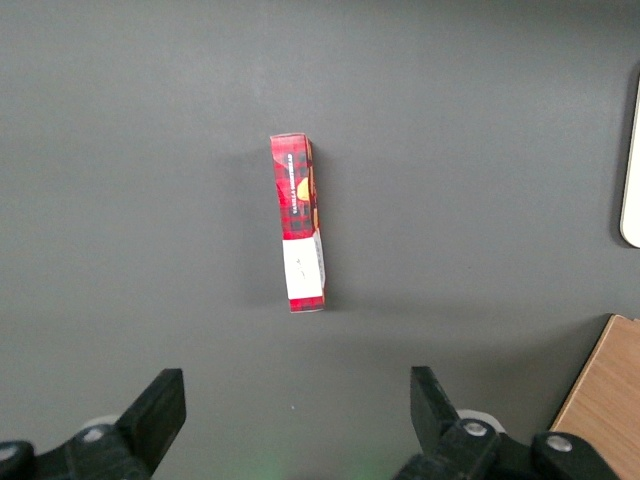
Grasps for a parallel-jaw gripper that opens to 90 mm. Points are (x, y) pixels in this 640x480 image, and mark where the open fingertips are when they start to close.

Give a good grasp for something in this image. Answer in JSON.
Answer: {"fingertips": [[275, 226], [321, 221]]}

